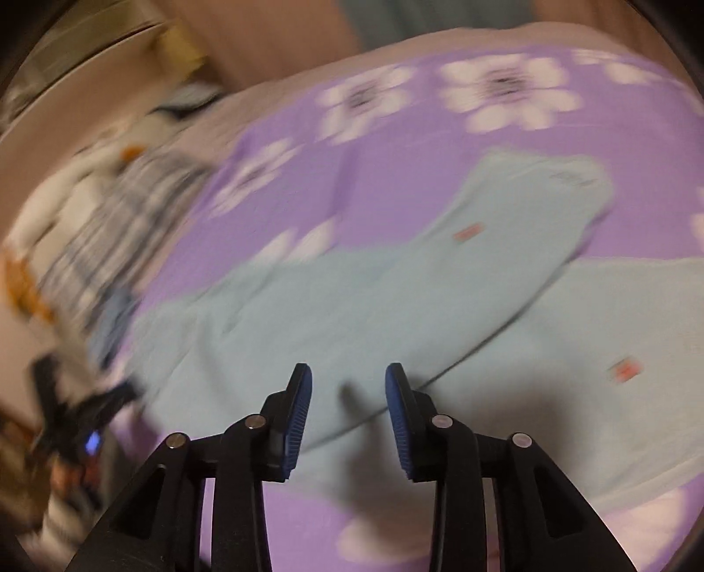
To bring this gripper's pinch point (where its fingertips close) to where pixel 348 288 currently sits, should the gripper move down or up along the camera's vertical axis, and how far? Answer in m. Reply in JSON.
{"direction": "up", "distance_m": 0.047}

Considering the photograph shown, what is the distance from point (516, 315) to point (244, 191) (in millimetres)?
573

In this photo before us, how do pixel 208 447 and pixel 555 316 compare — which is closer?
pixel 208 447

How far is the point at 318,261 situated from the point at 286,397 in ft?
0.585

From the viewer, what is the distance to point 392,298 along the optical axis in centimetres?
19.7

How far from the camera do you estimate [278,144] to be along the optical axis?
1.931ft

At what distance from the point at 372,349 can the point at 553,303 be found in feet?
0.412

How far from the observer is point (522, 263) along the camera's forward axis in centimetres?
16.3

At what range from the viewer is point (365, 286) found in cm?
21.1

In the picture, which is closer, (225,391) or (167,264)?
(225,391)

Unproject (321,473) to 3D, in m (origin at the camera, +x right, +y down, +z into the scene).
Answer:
(-0.018, 0.106, 0.145)

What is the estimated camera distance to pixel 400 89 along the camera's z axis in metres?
0.382

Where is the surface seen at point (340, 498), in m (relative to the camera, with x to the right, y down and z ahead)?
(-0.006, 0.116, 0.131)

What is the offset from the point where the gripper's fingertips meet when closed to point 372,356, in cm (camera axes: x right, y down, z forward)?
(1.3, -0.1, 4.9)

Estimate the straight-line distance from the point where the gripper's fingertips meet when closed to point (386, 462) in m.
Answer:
0.057

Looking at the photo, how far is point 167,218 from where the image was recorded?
689 millimetres

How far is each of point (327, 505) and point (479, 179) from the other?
0.299 meters

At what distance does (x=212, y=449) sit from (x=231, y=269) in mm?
319

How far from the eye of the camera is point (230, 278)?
334 millimetres

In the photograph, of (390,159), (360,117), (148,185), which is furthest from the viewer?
(148,185)

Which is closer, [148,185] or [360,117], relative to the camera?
[360,117]

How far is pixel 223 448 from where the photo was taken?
64mm

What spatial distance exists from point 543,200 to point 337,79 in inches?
22.09

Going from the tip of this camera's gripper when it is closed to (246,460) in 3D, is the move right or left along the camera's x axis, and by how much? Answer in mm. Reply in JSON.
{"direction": "left", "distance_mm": 29}

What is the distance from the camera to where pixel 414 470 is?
6.7cm

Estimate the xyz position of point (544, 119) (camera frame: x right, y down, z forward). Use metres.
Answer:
(0.259, -0.246, 0.230)

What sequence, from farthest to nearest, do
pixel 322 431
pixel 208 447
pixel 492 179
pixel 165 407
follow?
pixel 165 407
pixel 492 179
pixel 322 431
pixel 208 447
